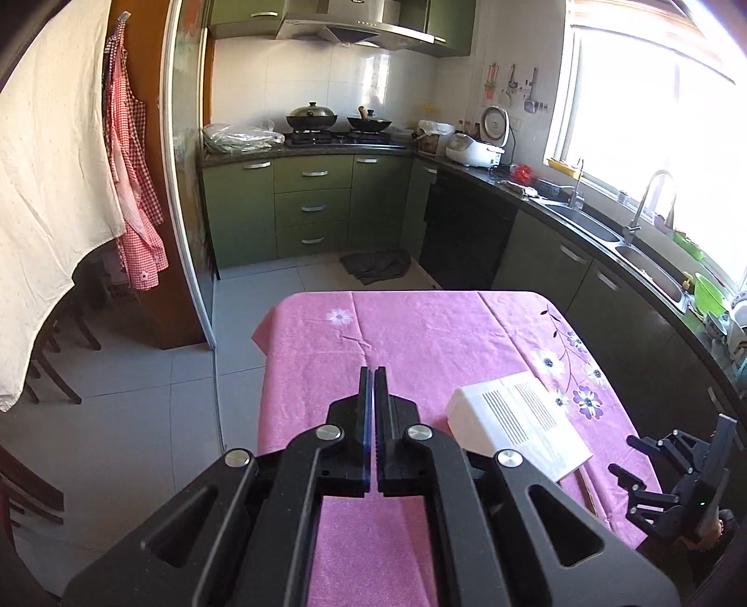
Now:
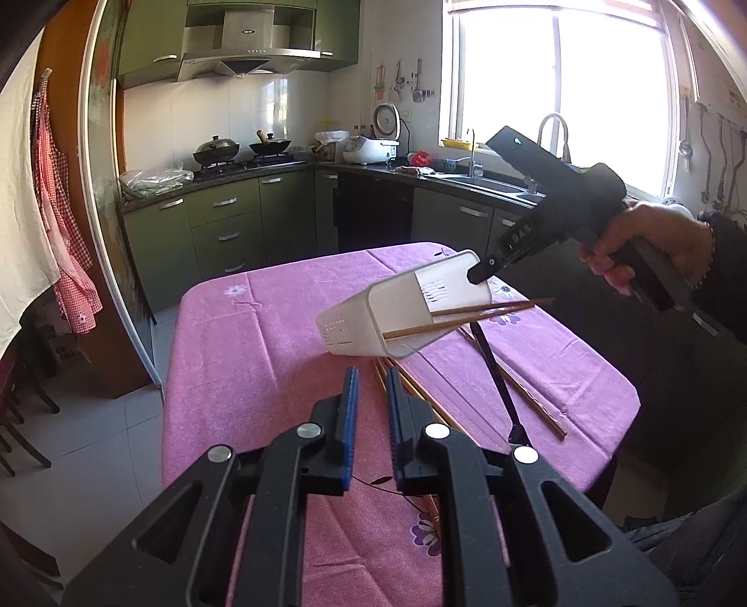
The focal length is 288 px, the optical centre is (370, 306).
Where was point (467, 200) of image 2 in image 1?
[567, 239]
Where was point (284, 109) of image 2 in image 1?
[385, 85]
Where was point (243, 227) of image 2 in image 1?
[329, 202]
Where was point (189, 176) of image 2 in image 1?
[280, 139]
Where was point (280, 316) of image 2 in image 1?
[393, 368]
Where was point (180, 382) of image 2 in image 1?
[280, 433]
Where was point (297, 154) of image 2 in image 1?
[394, 136]
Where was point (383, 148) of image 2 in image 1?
[488, 154]
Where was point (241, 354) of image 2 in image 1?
hidden
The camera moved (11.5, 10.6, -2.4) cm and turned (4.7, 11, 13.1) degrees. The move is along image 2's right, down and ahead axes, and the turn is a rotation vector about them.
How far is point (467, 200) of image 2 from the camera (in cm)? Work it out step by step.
Same point in image 1: (567, 239)
Lens distortion: too large to triangulate
Depth by eye ≈ 101.4 cm
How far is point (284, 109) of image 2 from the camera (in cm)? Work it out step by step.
Same point in image 1: (385, 85)
Lens distortion: too large to triangulate
Depth by eye ≈ 184.2 cm
